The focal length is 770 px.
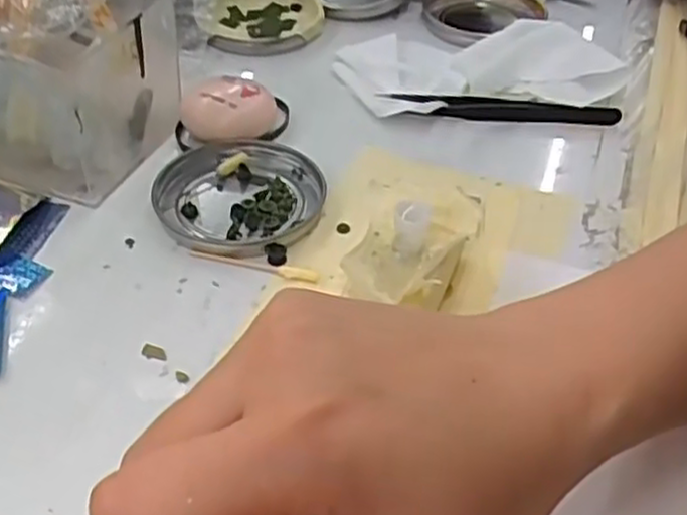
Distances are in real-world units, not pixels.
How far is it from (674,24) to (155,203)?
0.360m

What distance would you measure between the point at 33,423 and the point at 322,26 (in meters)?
0.324

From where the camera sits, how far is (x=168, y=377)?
289mm

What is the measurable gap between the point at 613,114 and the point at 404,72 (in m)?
0.117

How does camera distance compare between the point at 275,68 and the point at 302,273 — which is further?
the point at 275,68

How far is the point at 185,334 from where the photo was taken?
305 mm

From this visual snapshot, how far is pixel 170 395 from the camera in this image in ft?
0.930

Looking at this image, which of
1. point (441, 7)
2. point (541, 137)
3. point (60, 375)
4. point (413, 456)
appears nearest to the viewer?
point (413, 456)

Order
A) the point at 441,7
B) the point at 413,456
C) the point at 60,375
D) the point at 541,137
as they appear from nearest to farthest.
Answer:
the point at 413,456, the point at 60,375, the point at 541,137, the point at 441,7

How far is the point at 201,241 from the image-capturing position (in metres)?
0.345

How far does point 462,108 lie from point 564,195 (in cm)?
8.2

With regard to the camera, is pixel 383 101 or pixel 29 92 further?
pixel 383 101

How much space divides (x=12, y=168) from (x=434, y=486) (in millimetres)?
284

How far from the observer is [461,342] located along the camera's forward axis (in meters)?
0.193

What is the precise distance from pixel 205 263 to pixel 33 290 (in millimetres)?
73

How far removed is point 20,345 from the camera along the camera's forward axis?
29.7 centimetres

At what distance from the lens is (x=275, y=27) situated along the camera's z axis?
0.496 meters

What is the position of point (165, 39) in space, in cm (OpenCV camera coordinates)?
(-8.8, -10.7, 38.4)

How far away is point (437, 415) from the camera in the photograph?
16.7 cm

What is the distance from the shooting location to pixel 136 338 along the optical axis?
303 mm

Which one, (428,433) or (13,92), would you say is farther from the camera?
(13,92)

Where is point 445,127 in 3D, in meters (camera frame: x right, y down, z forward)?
(0.055, -0.071, 0.427)

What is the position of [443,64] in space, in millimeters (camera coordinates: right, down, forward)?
(60, -115, 473)
